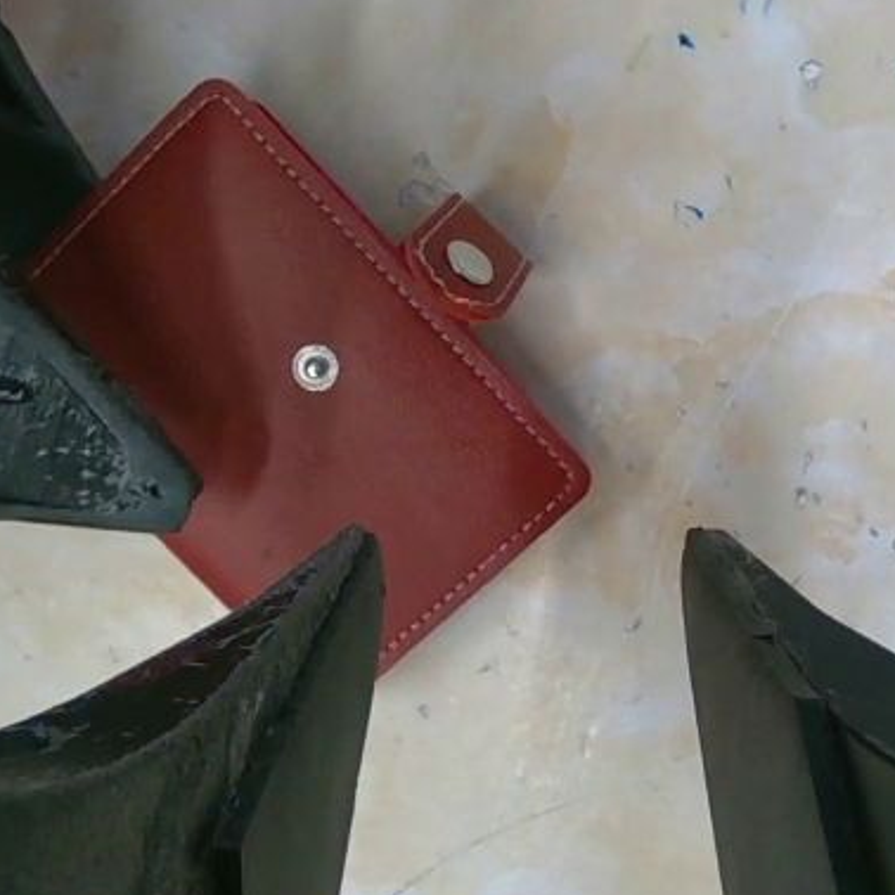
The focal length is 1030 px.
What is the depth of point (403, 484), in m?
0.20
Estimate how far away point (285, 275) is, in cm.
20.1
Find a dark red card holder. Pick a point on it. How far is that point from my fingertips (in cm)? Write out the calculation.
Where the fingertips would meet: pixel (536, 546), depth ≈ 14.9 cm
Dark red card holder: pixel (280, 327), depth ≈ 20.2 cm
Ahead = object depth - fingertip depth = 20.2 - 14.9 = 5.3 cm
Right of the fingertips ≈ -5.2 cm
Down from the fingertips ≈ -3.6 cm
Total distance = √(ahead² + right² + down²) = √(5.3² + (-5.2)² + (-3.6)²) = 8.3 cm
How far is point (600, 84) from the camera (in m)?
0.21
